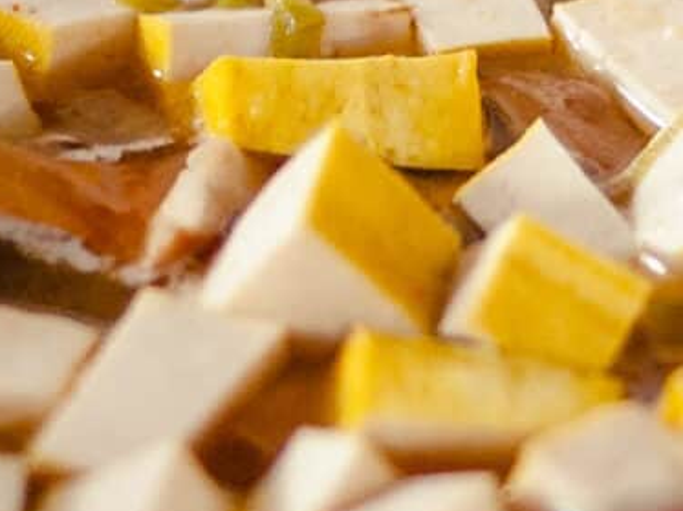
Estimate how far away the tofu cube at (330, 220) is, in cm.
74.6
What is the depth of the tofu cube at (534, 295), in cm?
74.9
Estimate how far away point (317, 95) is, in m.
0.799
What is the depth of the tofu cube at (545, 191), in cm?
78.5
